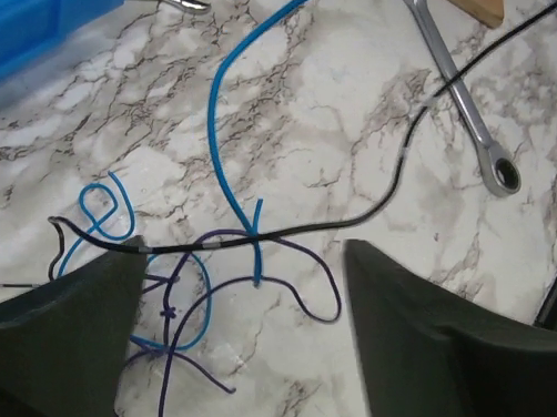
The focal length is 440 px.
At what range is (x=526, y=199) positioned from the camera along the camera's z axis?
15.41 inches

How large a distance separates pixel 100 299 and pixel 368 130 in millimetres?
258

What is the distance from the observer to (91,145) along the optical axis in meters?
0.227

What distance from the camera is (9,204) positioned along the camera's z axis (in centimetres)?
20.1

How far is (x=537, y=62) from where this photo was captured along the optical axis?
0.475 metres

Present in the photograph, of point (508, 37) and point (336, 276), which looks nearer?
point (336, 276)

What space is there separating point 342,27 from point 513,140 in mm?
197

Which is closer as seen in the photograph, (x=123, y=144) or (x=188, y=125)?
(x=123, y=144)

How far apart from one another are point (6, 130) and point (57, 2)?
0.070m

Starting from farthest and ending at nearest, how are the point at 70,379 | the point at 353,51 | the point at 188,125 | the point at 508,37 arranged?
1. the point at 508,37
2. the point at 353,51
3. the point at 188,125
4. the point at 70,379

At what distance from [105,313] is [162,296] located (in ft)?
0.374

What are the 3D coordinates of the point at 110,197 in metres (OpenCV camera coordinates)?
(-0.088, -0.006, 0.224)

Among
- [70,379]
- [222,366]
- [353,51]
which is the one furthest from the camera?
[353,51]

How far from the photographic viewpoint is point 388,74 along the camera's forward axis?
354 millimetres

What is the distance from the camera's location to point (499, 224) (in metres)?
0.364

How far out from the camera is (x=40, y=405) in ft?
0.261

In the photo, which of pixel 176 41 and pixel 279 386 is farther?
pixel 176 41

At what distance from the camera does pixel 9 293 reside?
7.54 inches

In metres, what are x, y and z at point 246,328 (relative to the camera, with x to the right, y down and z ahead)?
(-0.017, 0.066, 0.239)

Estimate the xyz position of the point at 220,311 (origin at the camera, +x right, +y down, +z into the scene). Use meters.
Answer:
(-0.031, 0.055, 0.234)

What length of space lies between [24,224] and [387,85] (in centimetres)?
27.7

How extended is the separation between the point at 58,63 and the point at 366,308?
21.0cm

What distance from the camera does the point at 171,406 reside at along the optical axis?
210 millimetres
